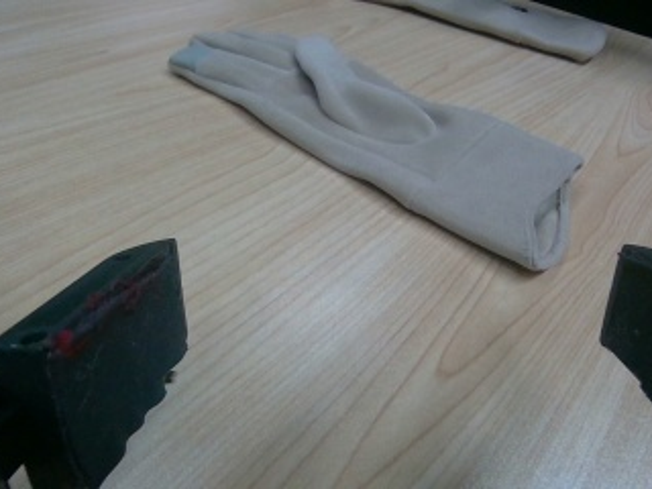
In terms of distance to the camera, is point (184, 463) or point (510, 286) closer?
point (184, 463)

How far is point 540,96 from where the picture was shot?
0.935ft

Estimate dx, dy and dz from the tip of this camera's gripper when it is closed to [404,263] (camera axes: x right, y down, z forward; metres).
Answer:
(0.014, 0.000, 0.058)

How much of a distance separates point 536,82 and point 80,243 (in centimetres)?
29.5

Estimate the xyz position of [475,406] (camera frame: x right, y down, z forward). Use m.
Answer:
(0.045, 0.049, 0.130)

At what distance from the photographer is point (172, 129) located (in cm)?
23.0

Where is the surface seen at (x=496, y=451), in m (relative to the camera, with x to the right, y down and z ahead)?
(0.048, 0.058, 0.120)

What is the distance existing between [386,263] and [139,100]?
6.76 inches

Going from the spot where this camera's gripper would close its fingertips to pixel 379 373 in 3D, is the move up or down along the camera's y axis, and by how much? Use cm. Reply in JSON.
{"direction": "down", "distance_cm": 3.3}

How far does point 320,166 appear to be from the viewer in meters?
0.21

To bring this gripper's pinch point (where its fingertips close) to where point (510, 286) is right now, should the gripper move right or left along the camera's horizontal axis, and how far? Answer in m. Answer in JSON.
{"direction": "right", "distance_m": 0.054}

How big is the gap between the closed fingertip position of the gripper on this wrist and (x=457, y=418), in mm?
51

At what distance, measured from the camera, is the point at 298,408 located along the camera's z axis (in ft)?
0.42

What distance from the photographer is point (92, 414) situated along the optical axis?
0.06m

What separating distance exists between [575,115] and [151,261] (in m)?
0.28

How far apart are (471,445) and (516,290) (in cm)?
6.5

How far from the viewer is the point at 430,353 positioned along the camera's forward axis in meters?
0.14

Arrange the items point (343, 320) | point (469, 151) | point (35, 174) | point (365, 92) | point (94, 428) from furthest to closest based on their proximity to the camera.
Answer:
point (365, 92)
point (469, 151)
point (35, 174)
point (343, 320)
point (94, 428)

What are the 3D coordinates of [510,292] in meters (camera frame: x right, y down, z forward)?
(0.070, 0.018, 0.162)

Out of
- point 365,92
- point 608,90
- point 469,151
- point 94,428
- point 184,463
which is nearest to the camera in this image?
point 94,428

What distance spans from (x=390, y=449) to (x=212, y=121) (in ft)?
0.61

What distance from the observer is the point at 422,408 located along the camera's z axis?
129 millimetres

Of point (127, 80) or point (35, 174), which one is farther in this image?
point (127, 80)

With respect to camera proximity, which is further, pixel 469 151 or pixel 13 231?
pixel 469 151

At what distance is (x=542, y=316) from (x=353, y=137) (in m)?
0.13

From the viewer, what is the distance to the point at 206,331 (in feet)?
0.48

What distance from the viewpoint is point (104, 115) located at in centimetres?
23.7
